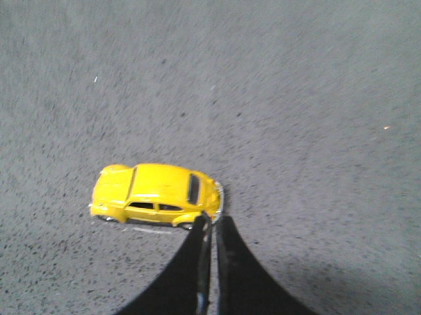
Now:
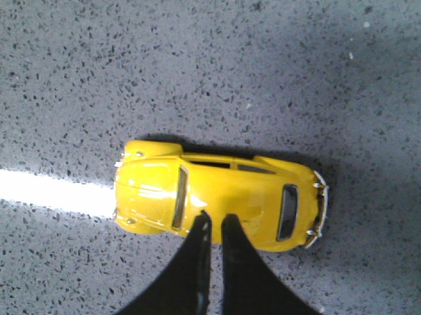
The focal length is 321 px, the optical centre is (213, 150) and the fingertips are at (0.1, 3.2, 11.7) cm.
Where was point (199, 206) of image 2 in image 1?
[142, 186]
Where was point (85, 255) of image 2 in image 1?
[63, 246]
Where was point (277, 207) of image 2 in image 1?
[185, 182]
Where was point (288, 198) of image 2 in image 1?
[192, 180]
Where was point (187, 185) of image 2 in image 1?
[136, 176]
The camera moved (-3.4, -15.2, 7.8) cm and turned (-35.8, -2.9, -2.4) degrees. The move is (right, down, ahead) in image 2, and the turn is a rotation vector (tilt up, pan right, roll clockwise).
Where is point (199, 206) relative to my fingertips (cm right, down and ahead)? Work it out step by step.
Match in image 1: (142, 186)
Lens distortion: small
With the camera's turn undone = (142, 186) rotated by (35.8, 2.9, 2.4) degrees = (154, -33)
Parallax in y = -33 - 206 = -239 px
Pixels from centre = -33 - 150 = -183 px
Depth = (focal length · move down - pixels from centre · move ahead) / parallax = (321 · (-15.2) - (-183) · 7.8) / (-239) = (-4879.2 - (-1427.4)) / (-239) = -3451.8 / (-239) = 14.4 cm
Right of the camera = (x - centre x) · depth / focal length = (199 - 213) · 14.4 / 321 = -0.6 cm
Down from the camera = (y - centre y) · depth / focal length = (206 - 150) · 14.4 / 321 = 2.5 cm
Offset = (right, down, depth) - fingertips = (-0.6, 2.5, 14.4) - (0.1, 3.2, 11.7) = (-0.7, -0.7, 2.7) cm
Between the fingers? no
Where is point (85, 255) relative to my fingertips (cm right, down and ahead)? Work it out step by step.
Match in image 1: (63, 246)
Lens distortion: small
With the camera's turn undone = (63, 246) rotated by (35.8, 2.9, 2.4) degrees = (80, 32)
Parallax in y = 32 - 255 = -223 px
Pixels from centre = 32 - 150 = -118 px
Depth = (focal length · move down - pixels from centre · move ahead) / parallax = (321 · (-15.2) - (-118) · 7.8) / (-223) = (-4879.2 - (-920.4)) / (-223) = -3958.8 / (-223) = 17.8 cm
Right of the camera = (x - centre x) · depth / focal length = (85 - 213) · 17.8 / 321 = -7.1 cm
Down from the camera = (y - centre y) · depth / focal length = (255 - 150) · 17.8 / 321 = 5.8 cm
Offset = (right, down, depth) - fingertips = (-7.1, 5.8, 17.8) - (0.1, 3.2, 11.7) = (-7.2, 2.6, 6.1) cm
Between the fingers? no
